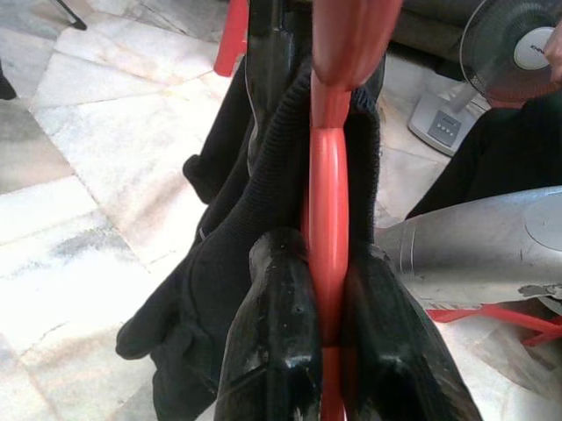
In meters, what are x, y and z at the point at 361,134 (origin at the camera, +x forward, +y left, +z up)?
(0.085, -0.018, 0.019)

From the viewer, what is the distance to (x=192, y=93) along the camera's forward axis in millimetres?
1070

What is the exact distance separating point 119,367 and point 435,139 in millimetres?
1127

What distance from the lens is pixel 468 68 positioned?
3.516 ft

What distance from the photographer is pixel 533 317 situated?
0.907m

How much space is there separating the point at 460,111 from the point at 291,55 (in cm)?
144.7

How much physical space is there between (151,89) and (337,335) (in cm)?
110.9

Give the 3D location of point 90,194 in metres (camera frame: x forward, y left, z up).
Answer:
(0.838, 0.459, 0.042)

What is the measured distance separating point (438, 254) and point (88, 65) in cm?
108.9

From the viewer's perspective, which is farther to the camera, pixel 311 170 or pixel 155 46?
pixel 155 46

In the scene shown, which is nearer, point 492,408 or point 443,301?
point 443,301

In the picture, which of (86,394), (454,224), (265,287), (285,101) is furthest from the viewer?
(86,394)

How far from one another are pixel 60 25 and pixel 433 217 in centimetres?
121.9

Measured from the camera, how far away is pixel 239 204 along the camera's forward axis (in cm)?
11.3

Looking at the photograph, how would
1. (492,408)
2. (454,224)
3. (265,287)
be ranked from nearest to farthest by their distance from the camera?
(265,287) → (454,224) → (492,408)

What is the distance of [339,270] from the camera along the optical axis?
7.3 cm

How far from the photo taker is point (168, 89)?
3.446ft

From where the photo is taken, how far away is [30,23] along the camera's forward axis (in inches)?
40.63

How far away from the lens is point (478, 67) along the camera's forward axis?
1.048 m

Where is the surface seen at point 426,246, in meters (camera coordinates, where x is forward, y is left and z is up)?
(0.335, -0.134, -0.033)

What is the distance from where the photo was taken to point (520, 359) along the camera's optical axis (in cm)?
96.5

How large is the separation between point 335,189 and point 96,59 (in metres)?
1.197

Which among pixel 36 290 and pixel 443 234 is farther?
pixel 36 290
